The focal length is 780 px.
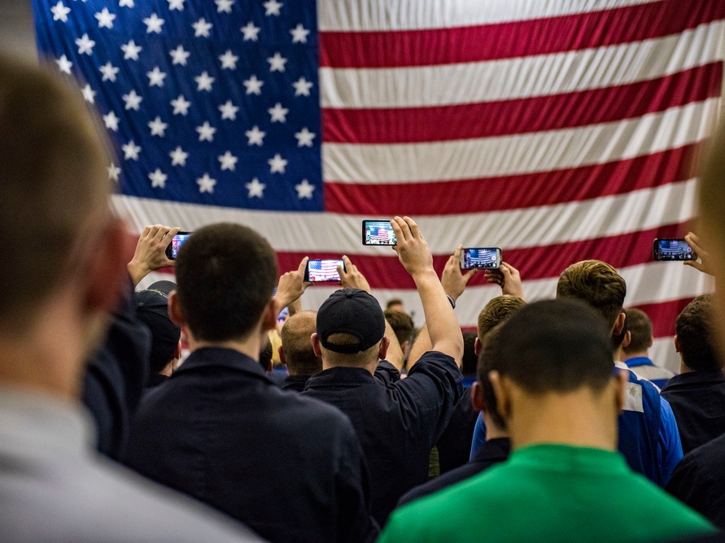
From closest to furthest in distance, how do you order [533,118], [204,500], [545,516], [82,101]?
[82,101] → [545,516] → [204,500] → [533,118]

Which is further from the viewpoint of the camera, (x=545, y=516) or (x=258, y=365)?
(x=258, y=365)

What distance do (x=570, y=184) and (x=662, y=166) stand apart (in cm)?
77

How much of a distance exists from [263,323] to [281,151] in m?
5.61

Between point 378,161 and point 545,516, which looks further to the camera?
point 378,161

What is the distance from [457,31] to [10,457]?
6940 mm

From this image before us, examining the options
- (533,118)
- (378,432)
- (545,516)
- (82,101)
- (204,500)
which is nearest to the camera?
(82,101)

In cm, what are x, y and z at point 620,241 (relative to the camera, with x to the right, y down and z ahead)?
(223, -26, 671)

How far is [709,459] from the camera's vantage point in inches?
76.9

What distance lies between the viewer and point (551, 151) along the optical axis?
6.88 metres

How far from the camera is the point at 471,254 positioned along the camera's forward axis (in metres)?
3.69

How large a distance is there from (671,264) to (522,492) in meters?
5.99

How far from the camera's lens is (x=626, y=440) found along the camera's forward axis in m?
2.27

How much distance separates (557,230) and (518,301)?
4467mm

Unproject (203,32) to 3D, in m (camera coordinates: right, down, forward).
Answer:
(-1.46, -2.20, 7.20)

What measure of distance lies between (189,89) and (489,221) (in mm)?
3000

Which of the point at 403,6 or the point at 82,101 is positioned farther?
the point at 403,6

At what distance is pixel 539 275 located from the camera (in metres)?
6.91

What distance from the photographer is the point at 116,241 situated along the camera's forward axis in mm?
640

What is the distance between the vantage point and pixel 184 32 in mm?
7187

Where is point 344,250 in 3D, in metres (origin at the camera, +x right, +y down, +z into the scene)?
(-0.17, -0.19, 7.24)

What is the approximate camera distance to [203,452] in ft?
5.36

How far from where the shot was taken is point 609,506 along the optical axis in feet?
3.59
